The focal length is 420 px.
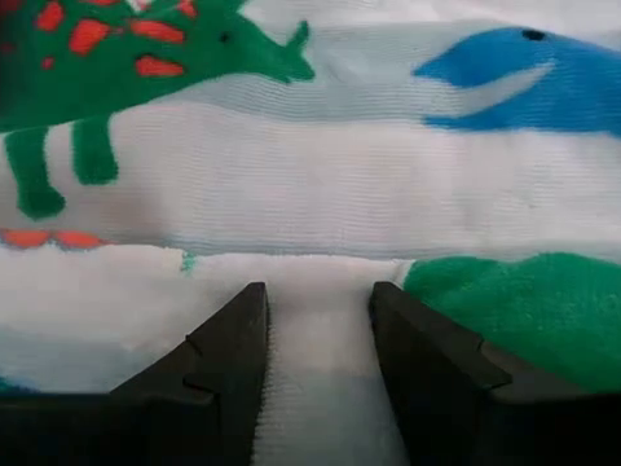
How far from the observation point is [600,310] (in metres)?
0.105

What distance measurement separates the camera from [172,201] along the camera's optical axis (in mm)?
123

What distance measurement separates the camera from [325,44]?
0.468 feet

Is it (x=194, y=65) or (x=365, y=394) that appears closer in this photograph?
(x=365, y=394)

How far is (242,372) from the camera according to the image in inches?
2.73

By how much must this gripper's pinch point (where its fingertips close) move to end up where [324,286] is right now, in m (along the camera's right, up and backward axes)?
(-0.001, 0.005, 0.002)

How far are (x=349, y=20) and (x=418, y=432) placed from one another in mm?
129

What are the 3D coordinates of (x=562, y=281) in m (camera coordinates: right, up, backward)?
(0.063, -0.012, -0.108)

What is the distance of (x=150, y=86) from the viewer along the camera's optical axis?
139 millimetres

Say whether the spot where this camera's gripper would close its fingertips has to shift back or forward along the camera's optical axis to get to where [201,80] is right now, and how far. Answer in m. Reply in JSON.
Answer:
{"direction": "forward", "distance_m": 0.029}

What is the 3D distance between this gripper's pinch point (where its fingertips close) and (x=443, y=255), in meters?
0.035

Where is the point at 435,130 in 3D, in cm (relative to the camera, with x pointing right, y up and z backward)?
(3.9, 3.2, -13.3)

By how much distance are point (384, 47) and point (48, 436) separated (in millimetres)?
143

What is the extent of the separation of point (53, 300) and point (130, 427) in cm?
8.8

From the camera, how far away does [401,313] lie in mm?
87

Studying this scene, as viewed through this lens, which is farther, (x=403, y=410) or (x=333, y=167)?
(x=333, y=167)

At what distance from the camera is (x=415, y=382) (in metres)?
0.080

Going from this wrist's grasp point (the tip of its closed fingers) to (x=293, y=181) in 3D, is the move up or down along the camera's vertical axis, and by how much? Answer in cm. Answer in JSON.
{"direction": "up", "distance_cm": 3.4}

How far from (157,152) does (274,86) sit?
44mm

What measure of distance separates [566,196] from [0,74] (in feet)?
0.616

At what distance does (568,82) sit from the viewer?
135 mm

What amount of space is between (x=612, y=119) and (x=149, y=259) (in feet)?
0.466

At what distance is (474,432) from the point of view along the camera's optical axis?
0.203 ft

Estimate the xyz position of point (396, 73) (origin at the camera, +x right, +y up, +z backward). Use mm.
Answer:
(28, 53, -140)

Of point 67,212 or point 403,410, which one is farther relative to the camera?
point 67,212
